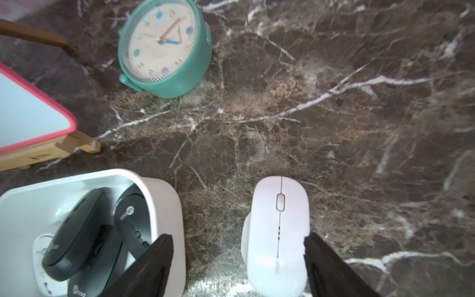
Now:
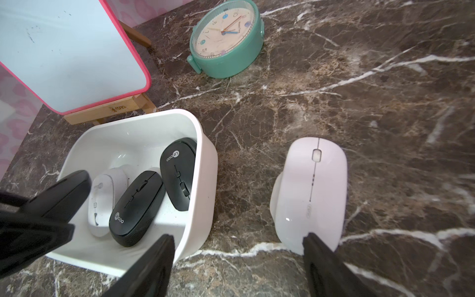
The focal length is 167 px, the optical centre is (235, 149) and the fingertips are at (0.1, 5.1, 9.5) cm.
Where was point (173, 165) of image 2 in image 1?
[130, 225]
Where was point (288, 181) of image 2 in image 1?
[256, 235]
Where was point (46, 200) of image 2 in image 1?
out of view
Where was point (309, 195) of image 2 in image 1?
[276, 251]
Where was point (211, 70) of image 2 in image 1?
[155, 91]
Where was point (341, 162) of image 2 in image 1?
[304, 206]
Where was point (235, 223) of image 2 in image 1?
[209, 268]
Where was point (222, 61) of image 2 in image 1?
[167, 85]
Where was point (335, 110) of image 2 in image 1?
[295, 140]
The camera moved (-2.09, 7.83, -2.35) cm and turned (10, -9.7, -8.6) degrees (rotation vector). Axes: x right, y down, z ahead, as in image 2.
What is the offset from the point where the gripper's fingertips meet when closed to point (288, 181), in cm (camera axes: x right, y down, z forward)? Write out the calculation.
Match in image 1: (256, 235)
Lens distortion: small
Without the rotation = (256, 235) rotated by (-10, 9.7, 8.6) degrees = (272, 285)
Disparity in y = 285 − 181 = 104 px
Pixels from centre = 285 − 149 = 136 px
Depth = (focal length × move down − pixels from centre × move ahead) / disparity = (167 × 7.83 − 136 × (-2.35)) / 104 = (1307.61 − (-319.6)) / 104 = 1627.21 / 104 = 15.6 cm
Right of the camera = (x − centre x) × depth / focal length = (288 − 235) × 15.6 / 167 = 5.0 cm
Down from the camera = (y − centre y) × depth / focal length = (181 − 149) × 15.6 / 167 = 3.0 cm
Offset = (right, down, depth) − fingertips = (5.0, 3.0, 15.6) − (0.1, 5.1, 9.5) = (4.9, -2.1, 6.1) cm
Between the fingers? no
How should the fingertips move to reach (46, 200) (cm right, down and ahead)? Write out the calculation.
Match in image 1: out of view, so can't triangulate
Estimated depth ≈ 14.8 cm
Right of the camera ≈ -16.9 cm
Down from the camera ≈ 4.3 cm
Offset = (right, down, depth) − fingertips = (-16.9, 4.3, 14.8) − (0.1, 5.1, 9.5) = (-17.0, -0.8, 5.3) cm
Between the fingers? no
